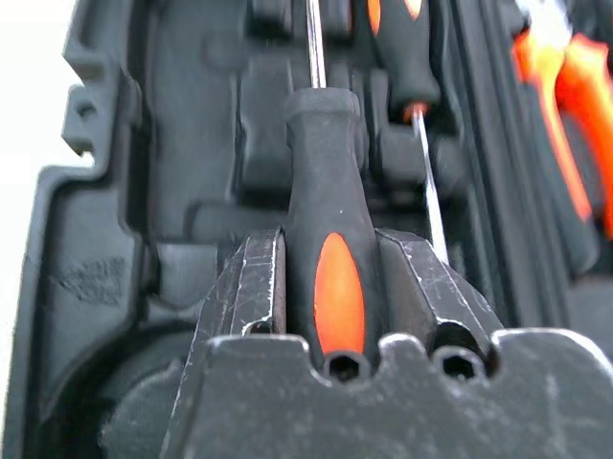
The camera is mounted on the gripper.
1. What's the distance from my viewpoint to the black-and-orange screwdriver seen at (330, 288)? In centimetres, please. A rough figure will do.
about 8 centimetres
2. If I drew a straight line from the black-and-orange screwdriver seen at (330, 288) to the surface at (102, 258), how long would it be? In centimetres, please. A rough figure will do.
about 7 centimetres
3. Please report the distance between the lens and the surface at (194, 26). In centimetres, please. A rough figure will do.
about 15 centimetres
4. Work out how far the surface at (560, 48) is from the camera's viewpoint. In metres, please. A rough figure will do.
about 0.16 metres
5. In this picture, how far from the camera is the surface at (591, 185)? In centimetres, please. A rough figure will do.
about 15 centimetres
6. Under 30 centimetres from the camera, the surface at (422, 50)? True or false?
true
